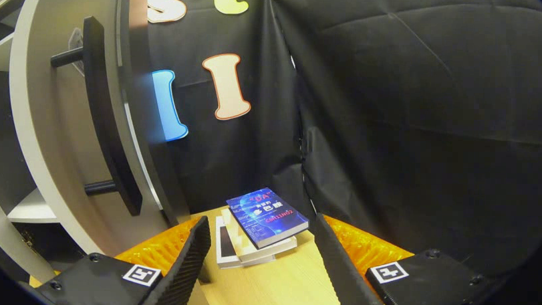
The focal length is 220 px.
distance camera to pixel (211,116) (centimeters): 81.1
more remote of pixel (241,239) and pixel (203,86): pixel (203,86)
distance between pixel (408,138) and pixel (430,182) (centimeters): 17.4
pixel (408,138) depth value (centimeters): 53.9
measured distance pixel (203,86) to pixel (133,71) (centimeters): 54.1
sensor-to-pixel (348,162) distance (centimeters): 81.0
